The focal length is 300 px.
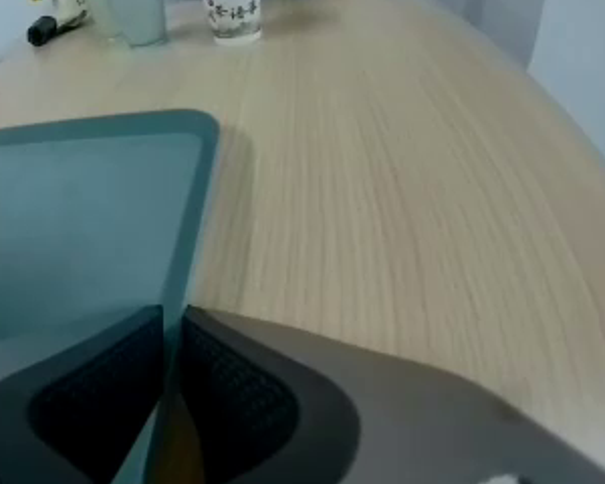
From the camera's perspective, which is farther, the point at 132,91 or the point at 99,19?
the point at 99,19

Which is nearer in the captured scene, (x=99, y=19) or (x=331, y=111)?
(x=331, y=111)

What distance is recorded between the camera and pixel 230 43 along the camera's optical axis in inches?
10.68

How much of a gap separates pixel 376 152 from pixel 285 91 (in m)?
0.088

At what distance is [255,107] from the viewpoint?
20.0cm

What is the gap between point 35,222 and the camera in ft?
0.418

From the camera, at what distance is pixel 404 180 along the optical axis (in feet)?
0.529

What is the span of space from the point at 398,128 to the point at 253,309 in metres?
0.139

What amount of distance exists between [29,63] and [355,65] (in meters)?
0.512

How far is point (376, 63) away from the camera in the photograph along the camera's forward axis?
240mm

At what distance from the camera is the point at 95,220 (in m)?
0.134

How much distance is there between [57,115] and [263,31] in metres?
0.250

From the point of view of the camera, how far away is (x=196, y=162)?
16.2 cm

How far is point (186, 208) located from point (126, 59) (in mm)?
273

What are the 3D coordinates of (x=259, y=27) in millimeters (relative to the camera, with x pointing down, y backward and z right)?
(-229, -279, -31)

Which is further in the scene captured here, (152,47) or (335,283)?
(152,47)

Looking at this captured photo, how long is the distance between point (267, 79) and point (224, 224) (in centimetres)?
14.8

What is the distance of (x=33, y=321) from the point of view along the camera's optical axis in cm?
10.0

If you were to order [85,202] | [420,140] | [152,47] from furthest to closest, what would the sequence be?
[152,47] > [420,140] > [85,202]

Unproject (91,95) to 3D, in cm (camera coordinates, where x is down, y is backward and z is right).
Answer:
(-13.8, -21.9, -19.6)

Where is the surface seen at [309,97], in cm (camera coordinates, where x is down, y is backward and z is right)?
(-10.0, -20.7, 1.0)

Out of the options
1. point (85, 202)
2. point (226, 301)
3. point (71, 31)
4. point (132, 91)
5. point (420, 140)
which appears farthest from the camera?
point (71, 31)

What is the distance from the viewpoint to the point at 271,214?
0.146 m
